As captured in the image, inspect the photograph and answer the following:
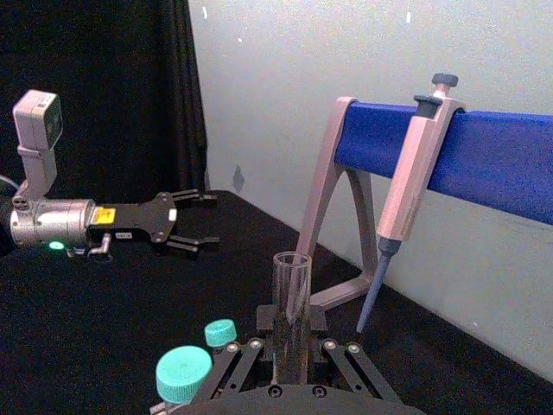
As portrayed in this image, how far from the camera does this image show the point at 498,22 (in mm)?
323

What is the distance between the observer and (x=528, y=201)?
0.225 m

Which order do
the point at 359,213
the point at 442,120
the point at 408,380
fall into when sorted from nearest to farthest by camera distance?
the point at 442,120 → the point at 408,380 → the point at 359,213

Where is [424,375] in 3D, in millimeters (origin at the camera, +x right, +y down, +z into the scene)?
(157, 175, 352)

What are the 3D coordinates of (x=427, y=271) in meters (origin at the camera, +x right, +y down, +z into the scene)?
(0.202, 0.085, 0.449)

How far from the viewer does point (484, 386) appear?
33.9cm

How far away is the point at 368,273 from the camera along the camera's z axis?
0.495m

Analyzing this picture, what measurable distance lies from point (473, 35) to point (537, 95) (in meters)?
0.089

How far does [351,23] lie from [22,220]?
47.9 cm

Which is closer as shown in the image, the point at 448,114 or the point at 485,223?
the point at 448,114

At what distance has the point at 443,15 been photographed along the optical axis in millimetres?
365

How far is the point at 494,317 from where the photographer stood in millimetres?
386

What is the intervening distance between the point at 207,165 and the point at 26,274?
57.9cm

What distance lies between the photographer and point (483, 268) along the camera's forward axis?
385mm

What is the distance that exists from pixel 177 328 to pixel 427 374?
0.291 metres

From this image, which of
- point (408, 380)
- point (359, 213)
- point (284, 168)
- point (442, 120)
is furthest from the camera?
point (284, 168)

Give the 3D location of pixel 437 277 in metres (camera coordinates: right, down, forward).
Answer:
(0.211, 0.090, 0.438)

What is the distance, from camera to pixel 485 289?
388 millimetres

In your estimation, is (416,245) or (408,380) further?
(416,245)

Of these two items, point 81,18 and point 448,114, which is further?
point 81,18

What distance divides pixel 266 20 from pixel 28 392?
25.81 inches

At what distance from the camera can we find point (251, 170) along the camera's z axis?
81.3 cm

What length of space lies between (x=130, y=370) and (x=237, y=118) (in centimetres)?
60.4
